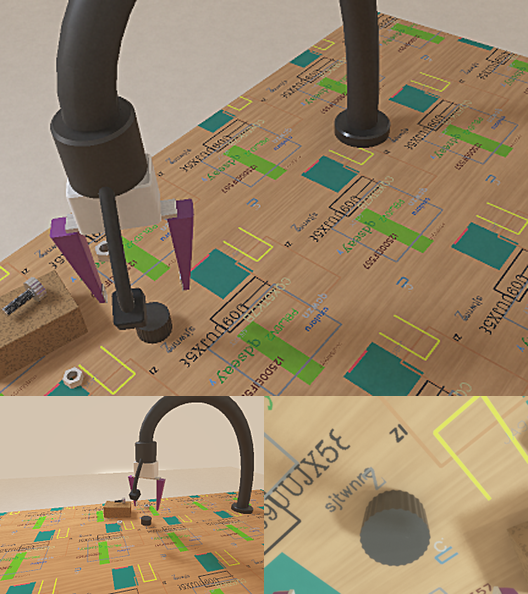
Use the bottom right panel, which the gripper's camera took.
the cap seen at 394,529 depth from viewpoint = 14.3 cm
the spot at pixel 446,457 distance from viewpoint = 14.9 cm
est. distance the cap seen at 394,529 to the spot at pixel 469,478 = 5.9 cm
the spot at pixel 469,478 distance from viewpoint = 15.6 cm
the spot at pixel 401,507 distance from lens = 13.8 cm
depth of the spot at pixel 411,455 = 14.9 cm
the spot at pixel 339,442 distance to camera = 14.5 cm
